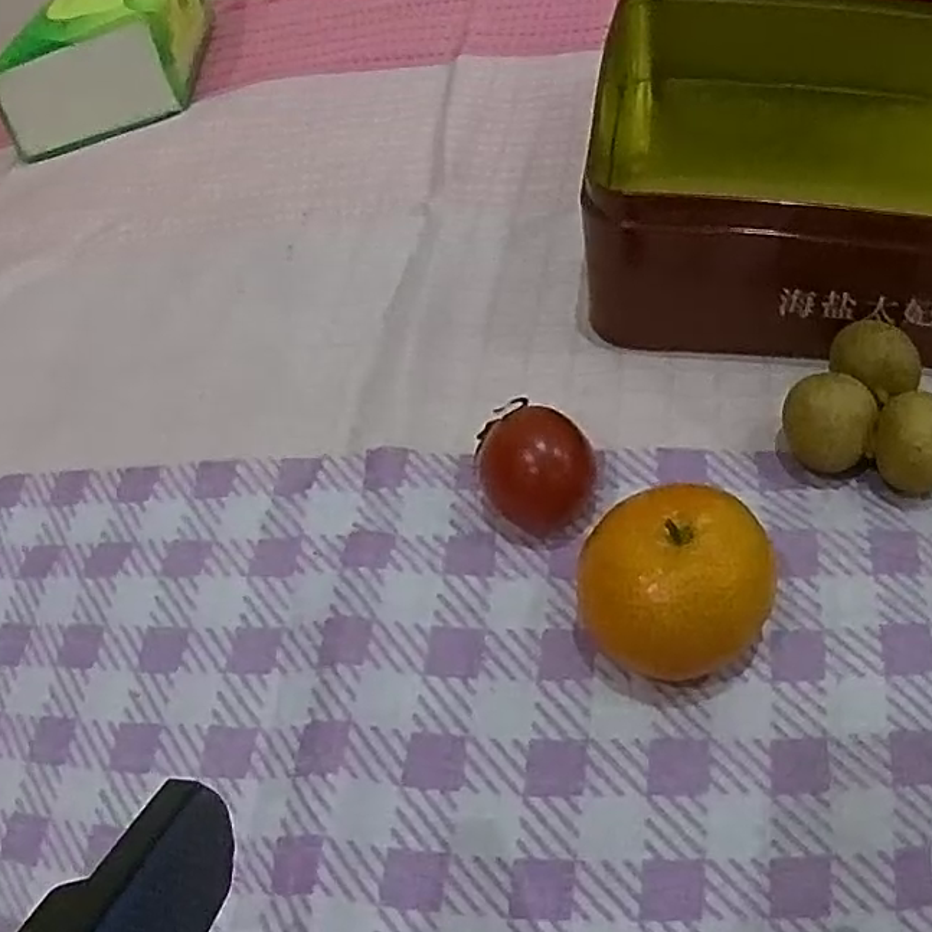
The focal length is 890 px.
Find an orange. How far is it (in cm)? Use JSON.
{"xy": [677, 571], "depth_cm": 17.2}
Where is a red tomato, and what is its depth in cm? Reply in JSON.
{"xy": [533, 461], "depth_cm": 20.1}
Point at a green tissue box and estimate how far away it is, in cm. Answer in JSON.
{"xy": [110, 58], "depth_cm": 34.2}
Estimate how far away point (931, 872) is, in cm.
16.2
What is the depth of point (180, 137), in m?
0.359
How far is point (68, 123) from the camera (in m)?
0.360
